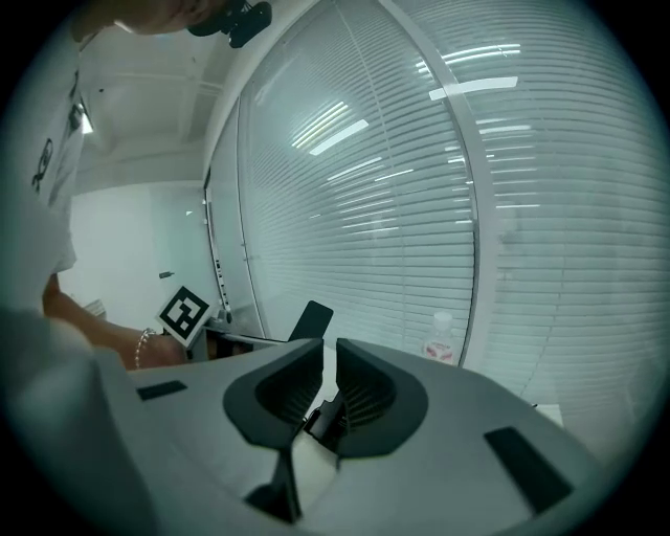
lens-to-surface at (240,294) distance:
1.177 m
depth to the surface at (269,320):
0.901 m
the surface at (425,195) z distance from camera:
0.280 m
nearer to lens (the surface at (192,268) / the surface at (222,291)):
The surface at (192,268)
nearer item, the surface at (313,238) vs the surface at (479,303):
The surface at (479,303)
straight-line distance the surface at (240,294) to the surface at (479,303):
1.429 m
